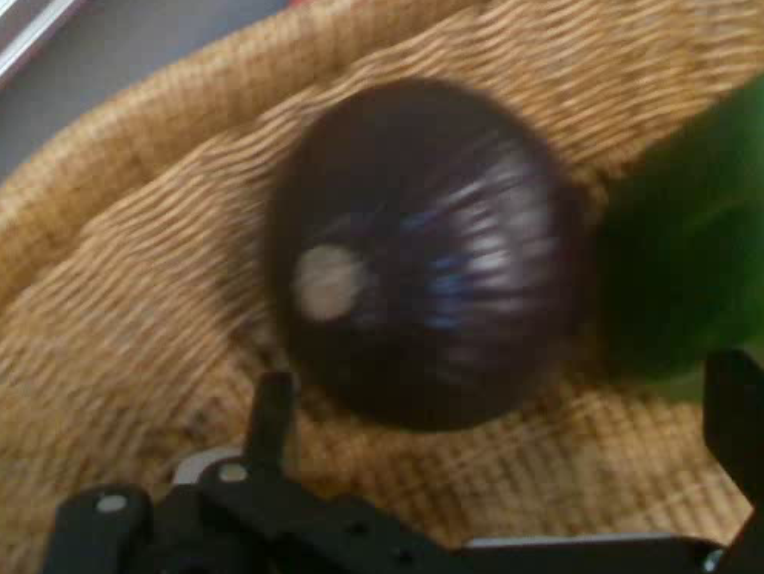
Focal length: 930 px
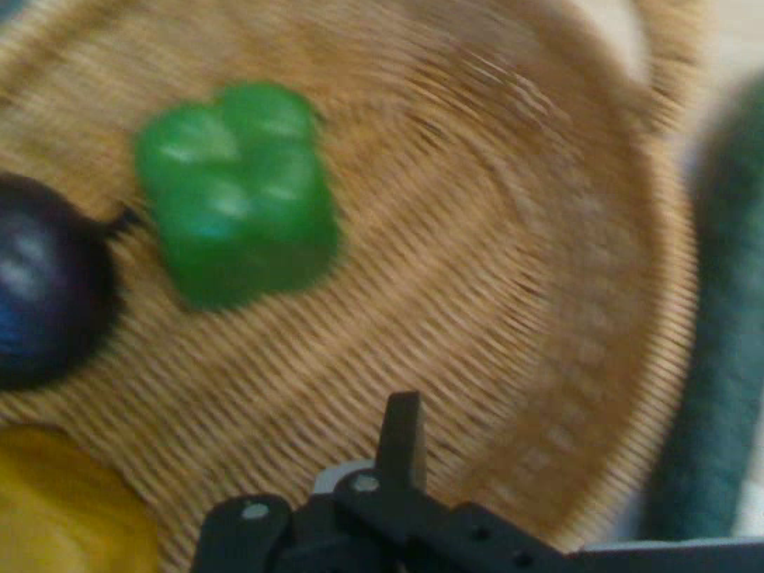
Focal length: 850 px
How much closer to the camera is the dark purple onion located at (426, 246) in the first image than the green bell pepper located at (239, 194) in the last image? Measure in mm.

82 mm

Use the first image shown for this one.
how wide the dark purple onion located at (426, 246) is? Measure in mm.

approximately 71 mm

